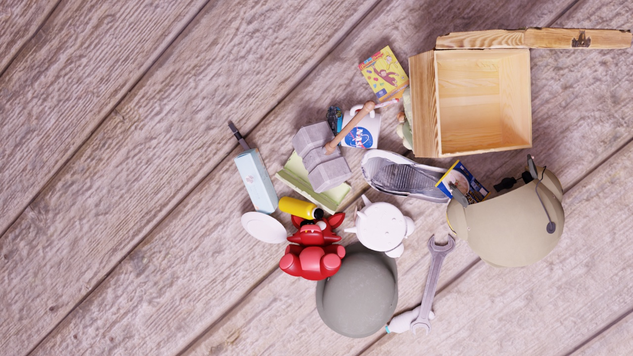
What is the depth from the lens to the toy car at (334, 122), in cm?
119.1
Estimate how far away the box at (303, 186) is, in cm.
120.2
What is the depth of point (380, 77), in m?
1.132
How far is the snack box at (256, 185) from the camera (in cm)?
122.1
